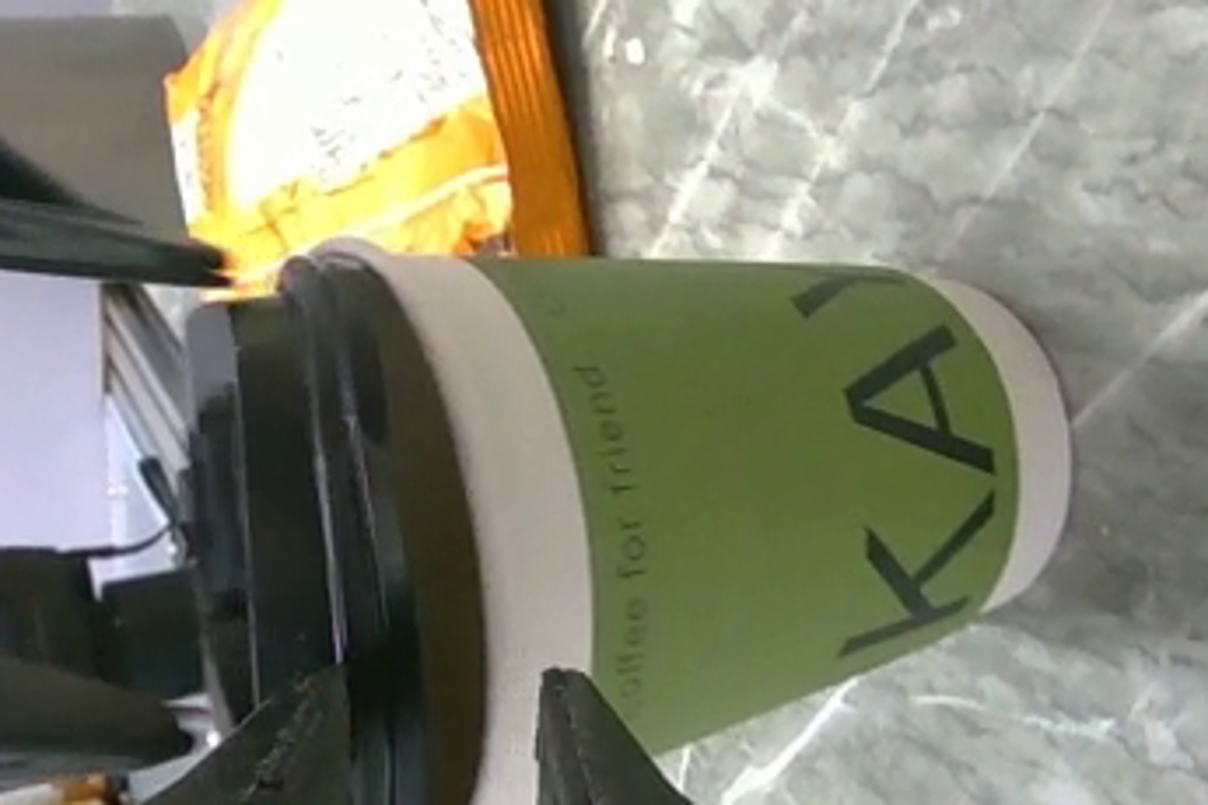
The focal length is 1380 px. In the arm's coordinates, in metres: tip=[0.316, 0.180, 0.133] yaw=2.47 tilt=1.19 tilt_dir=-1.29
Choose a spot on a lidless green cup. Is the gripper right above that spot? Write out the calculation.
Lidless green cup: pixel (758, 477)
Going straight down, the gripper lands at: (456, 691)
Error right in the picture ≈ -0.010 m, after correcting for the viewing angle (in raw pixels, the point is right of the landing spot)
Error up in the picture ≈ 0.015 m
Picture right, in the arm's axes = (cos(yaw), sin(yaw)) = (cos(2.47), sin(2.47)) = (-0.783, 0.622)
Picture up, in the arm's axes = (-sin(yaw), cos(yaw)) = (-0.622, -0.783)
Move = error right × picture right + error up × picture up = -0.010 × (-0.783, 0.622) + 0.015 × (-0.622, -0.783) = (-0.001, -0.018) m
Goal = tip + move = (0.316, 0.180) + (-0.001, -0.018) = (0.315, 0.162) m
Distance to move = √((-0.001)² + (-0.018)²) = 0.018 m
Lined up (within 0.02 m)? 0.018 < 0.02, so yes
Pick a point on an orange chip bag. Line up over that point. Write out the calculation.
Orange chip bag: pixel (376, 103)
Going straight down, the gripper lands at: (456, 691)
Error right in the picture ≈ -0.235 m
Error up in the picture ≈ 0.058 m
Picture right, in the arm's axes = (cos(yaw), sin(yaw)) = (cos(2.47), sin(2.47)) = (-0.783, 0.622)
Picture up, in the arm's axes = (-sin(yaw), cos(yaw)) = (-0.622, -0.783)
Move = error right × picture right + error up × picture up = -0.235 × (-0.783, 0.622) + 0.058 × (-0.622, -0.783) = (0.148, -0.192) m
Goal = tip + move = (0.316, 0.180) + (0.148, -0.192) = (0.464, -0.012) m
Distance to move = √(0.148² + (-0.192)²) = 0.242 m
Lined up already (within 0.02 m)? 0.242 ≥ 0.02, so no
